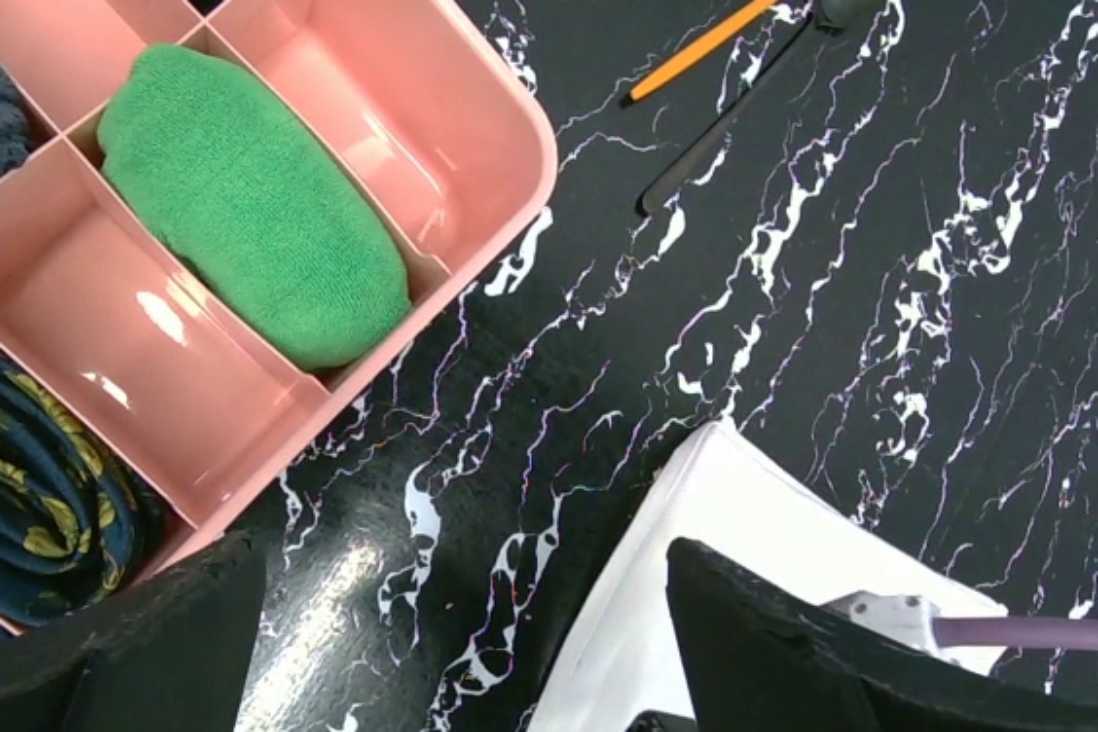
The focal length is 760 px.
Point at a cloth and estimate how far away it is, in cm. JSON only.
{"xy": [215, 164], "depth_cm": 23.3}
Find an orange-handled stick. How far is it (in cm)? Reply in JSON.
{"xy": [699, 45], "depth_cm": 37.8}
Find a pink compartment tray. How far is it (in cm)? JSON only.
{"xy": [396, 84], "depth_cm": 30.1}
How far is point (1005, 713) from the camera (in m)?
0.068
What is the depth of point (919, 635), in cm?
21.1
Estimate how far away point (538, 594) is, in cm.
35.8
